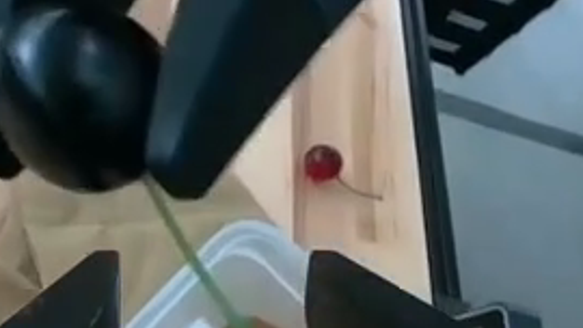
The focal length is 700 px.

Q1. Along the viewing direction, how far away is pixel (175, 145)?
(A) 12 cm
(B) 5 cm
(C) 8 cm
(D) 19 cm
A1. C

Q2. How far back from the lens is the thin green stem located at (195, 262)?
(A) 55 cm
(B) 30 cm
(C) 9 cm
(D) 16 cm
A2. B

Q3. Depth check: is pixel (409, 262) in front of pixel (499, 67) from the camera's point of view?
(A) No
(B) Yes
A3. B

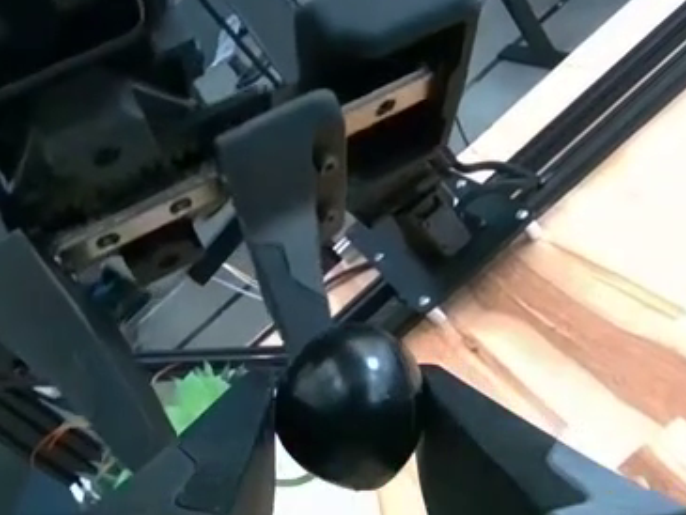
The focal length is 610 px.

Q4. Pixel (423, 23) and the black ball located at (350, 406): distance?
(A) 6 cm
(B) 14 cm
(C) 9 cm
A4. C

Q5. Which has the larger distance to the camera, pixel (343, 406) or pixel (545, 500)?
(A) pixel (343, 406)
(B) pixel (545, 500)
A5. A

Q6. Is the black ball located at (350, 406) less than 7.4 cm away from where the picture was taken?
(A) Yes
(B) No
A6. B

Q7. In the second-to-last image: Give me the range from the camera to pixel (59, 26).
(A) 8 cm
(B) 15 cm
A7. A

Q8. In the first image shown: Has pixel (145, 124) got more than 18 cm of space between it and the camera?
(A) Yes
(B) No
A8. B

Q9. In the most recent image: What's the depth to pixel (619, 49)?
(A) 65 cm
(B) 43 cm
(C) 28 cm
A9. A

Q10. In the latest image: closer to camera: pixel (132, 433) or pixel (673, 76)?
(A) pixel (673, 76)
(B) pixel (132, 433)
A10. B

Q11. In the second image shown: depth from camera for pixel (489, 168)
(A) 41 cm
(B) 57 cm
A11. B

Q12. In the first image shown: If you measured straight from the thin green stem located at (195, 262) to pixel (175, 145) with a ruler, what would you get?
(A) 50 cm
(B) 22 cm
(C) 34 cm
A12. B

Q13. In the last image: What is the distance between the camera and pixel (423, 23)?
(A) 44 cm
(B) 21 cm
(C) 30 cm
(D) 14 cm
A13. D

